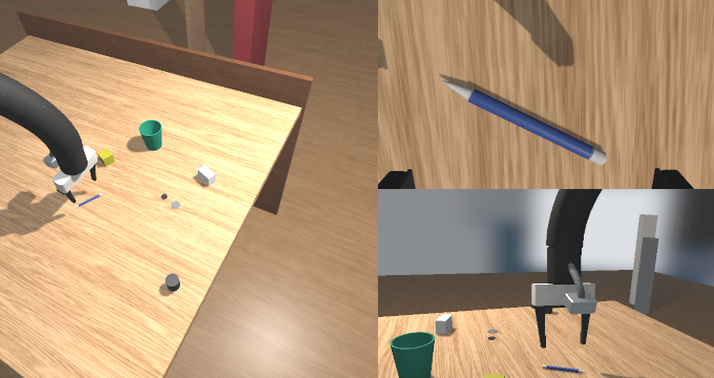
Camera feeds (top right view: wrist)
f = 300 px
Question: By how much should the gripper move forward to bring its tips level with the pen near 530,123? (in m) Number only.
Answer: 0.047

